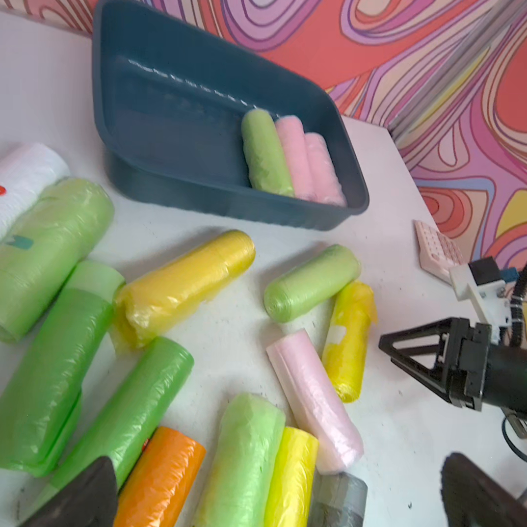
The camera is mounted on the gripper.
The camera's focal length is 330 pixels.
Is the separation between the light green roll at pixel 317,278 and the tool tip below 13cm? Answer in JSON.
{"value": false}

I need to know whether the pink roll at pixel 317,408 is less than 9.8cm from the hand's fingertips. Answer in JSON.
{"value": false}

